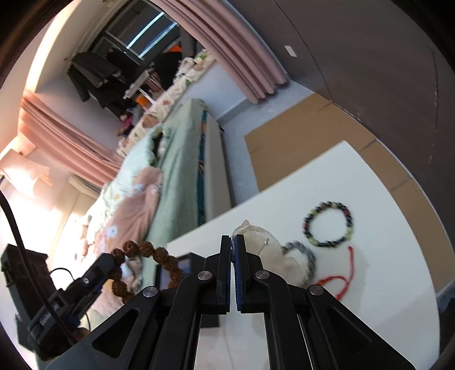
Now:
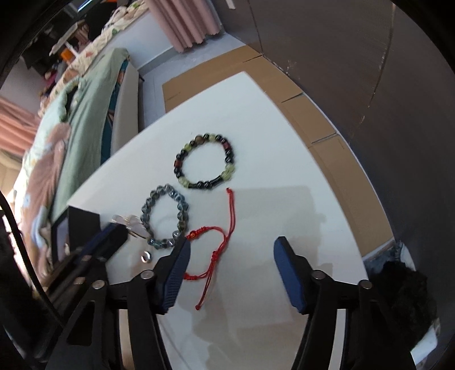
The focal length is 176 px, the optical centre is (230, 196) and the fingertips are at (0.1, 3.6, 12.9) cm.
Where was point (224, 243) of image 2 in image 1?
[346, 289]
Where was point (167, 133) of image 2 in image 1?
[290, 197]
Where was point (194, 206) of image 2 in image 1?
[320, 259]
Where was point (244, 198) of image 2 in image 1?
[361, 253]
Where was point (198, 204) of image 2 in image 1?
[323, 258]
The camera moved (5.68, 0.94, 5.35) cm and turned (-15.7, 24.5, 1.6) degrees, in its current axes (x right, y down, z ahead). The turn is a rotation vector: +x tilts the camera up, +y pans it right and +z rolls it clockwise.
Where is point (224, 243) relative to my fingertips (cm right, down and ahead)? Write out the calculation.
Match in image 1: (346, 289)
Lens distortion: too large to triangulate
Depth ~ 14.4 cm
Right of the camera ~ -0.5 cm
Down from the camera ~ 4.0 cm
From the fingertips = (right, down, depth) - fingertips = (-0.5, 4.0, 14.4) - (0.1, 3.6, 12.9) = (-0.6, 0.4, 1.5) cm
Between the fingers? maybe
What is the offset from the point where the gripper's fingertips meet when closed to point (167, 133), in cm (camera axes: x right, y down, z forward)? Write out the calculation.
Match in image 1: (290, 197)
Lens distortion: too large to triangulate
Depth ~ 20.2 cm
Right of the camera ~ -7.8 cm
Down from the camera ~ -7.9 cm
From the fingertips = (right, down, depth) - fingertips = (-7.8, -7.9, 20.2) - (0.1, 3.6, 12.9) = (-7.9, -11.5, 7.3) cm
Between the fingers? no
